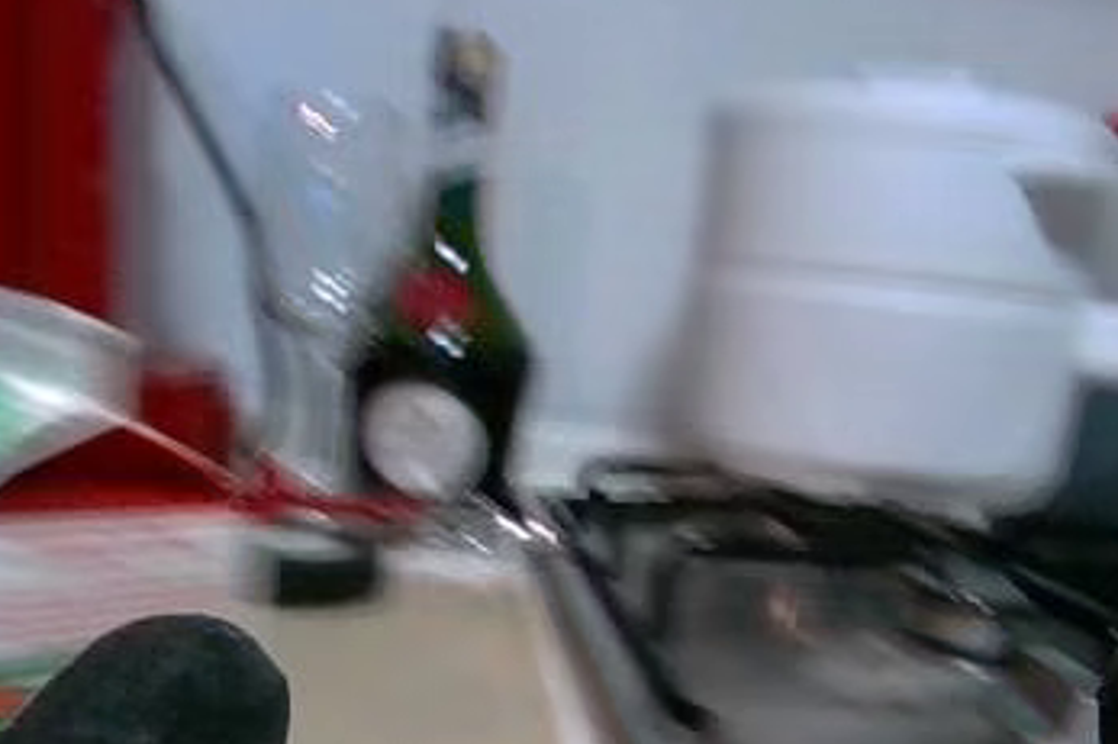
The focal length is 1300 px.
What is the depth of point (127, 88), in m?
0.56
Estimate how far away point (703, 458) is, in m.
0.63
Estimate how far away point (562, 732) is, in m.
0.38
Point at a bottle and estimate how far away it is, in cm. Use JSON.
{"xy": [443, 359], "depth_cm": 63.7}
